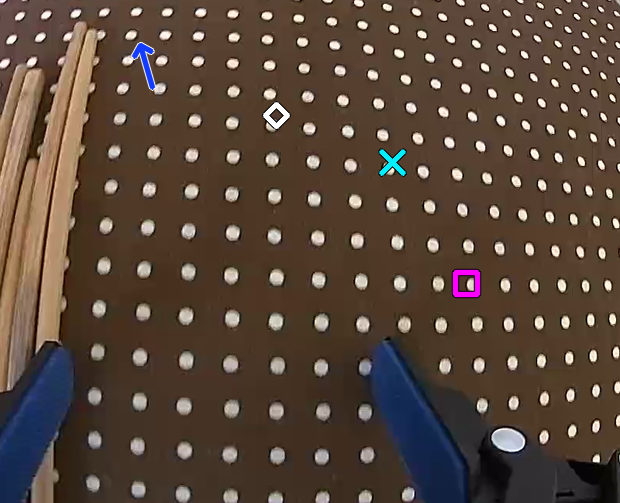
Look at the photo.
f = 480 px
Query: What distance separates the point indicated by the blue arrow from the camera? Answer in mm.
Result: about 160mm
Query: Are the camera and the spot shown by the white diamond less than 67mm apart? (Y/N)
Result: N
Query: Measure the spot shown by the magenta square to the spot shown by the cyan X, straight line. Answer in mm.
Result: about 48mm
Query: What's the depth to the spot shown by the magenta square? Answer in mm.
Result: about 155mm
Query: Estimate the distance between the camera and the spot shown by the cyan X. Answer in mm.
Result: about 163mm
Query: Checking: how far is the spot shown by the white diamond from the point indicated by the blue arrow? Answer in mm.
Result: about 60mm
